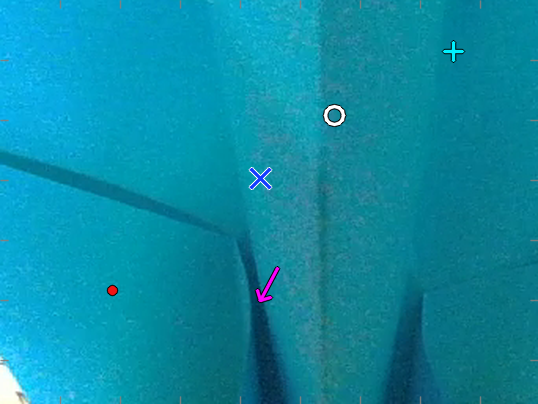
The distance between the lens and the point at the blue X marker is 7.8 cm.
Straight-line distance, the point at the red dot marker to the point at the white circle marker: 3.7 cm.
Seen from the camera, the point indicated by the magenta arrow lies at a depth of 8.2 cm.
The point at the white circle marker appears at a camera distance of 7.2 cm.
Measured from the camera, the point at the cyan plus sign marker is 7.6 cm away.
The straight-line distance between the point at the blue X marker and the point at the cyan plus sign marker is 3.0 cm.
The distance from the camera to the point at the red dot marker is 8.4 cm.
